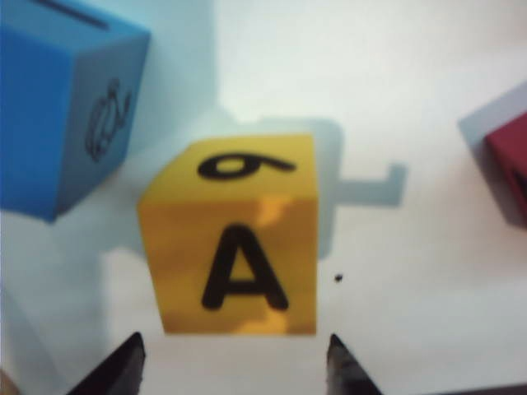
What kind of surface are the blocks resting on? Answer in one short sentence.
They are resting on a plain white surface.
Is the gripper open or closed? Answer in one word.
Open
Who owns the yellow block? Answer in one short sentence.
I can't tell from the photo who owns the yellow block.
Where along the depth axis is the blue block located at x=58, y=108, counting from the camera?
89mm
